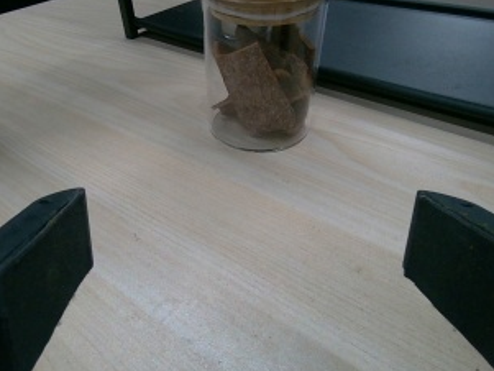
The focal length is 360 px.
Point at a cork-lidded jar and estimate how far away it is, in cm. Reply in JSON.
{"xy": [263, 15], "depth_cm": 16.2}
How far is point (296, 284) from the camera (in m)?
0.142
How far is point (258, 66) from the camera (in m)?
0.179
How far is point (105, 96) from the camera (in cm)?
27.0
